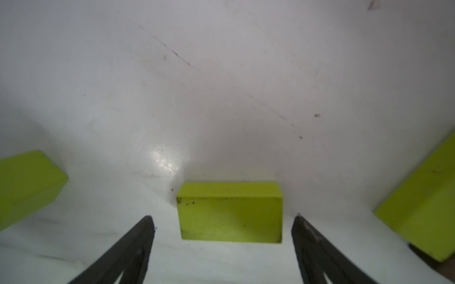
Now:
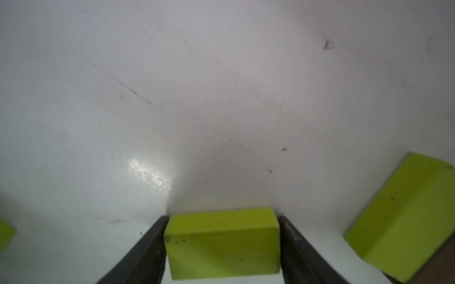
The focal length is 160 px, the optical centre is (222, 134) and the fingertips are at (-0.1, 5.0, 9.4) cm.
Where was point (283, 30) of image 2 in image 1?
out of view
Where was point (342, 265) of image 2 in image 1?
[369, 242]
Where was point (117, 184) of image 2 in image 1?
[153, 142]
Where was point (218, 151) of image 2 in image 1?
[249, 114]
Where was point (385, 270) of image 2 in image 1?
[418, 245]
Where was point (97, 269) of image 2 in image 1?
[129, 220]
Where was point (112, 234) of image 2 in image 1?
[147, 188]
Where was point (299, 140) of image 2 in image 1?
[333, 106]
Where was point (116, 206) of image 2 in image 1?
[151, 162]
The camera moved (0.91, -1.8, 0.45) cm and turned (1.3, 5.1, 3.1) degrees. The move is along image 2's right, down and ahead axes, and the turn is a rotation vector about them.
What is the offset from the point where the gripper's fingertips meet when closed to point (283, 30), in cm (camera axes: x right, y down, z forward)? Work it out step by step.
In image 1: out of view, so can't triangulate
Depth ≈ 7.5 cm
Right of the camera ≈ 2.9 cm
Down from the camera ≈ -4.6 cm
Offset = (right, down, depth) - fingertips = (2.9, -4.6, 7.5) - (-0.1, 5.0, 9.4) = (3.0, -9.6, -1.9) cm
Would the fingertips close on that exact spot? no
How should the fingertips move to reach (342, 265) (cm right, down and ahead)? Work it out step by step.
In image 1: (369, 242)
Lens distortion: small
Without the rotation = (369, 242) rotated by (-1.3, -5.1, -3.1) degrees = (352, 232)
Disparity in y = 232 - 265 = -33 px
Pixels from centre = 232 - 134 = 98 px
Depth = (focal length · move down - pixels from centre · move ahead) / disparity = (160 · (-1.8) - 98 · 0.45) / (-33) = (-288 - 44.1) / (-33) = -332.1 / (-33) = 10.1 cm
Right of the camera ≈ 7.7 cm
Down from the camera ≈ 7.8 cm
Offset = (right, down, depth) - fingertips = (7.7, 7.8, 10.1) - (-0.1, 5.0, 9.4) = (7.8, 2.8, 0.7) cm
Would the fingertips close on that exact spot? no
